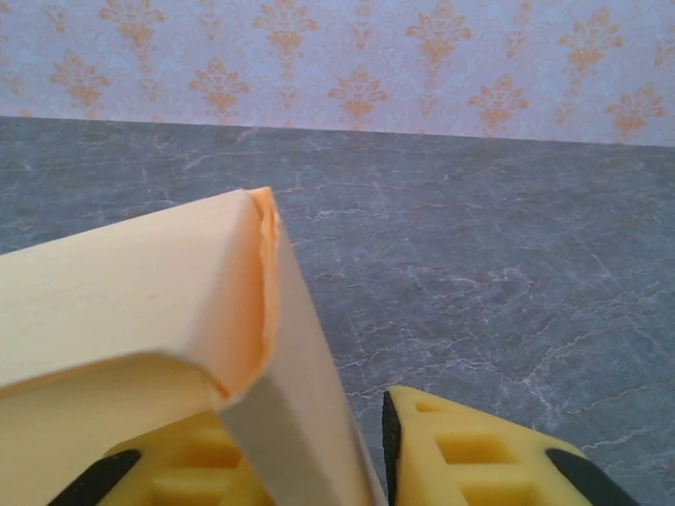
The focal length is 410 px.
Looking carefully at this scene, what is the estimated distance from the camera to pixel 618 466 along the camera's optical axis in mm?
184

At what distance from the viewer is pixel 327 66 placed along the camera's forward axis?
15.81 inches

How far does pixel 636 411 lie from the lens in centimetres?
20.4

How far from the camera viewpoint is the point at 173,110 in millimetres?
434

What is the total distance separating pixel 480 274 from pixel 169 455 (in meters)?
0.245

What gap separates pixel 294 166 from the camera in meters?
0.374

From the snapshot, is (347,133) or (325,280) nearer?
(325,280)

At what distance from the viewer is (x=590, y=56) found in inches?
15.32

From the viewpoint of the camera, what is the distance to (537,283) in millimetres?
272

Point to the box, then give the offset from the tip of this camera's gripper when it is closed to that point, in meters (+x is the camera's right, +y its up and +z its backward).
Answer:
(116, 295), offset (-0.034, 0.028, 0.032)

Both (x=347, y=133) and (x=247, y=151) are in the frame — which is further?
(x=347, y=133)

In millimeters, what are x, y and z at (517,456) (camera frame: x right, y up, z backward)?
(26, -31, -61)

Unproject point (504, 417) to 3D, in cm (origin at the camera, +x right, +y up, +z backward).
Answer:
(7.9, -8.2, -19.9)

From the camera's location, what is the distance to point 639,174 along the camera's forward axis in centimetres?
39.2

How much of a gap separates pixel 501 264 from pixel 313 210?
144 mm

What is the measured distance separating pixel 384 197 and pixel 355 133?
121 millimetres

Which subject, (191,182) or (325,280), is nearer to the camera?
(325,280)

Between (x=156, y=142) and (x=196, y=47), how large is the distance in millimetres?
99
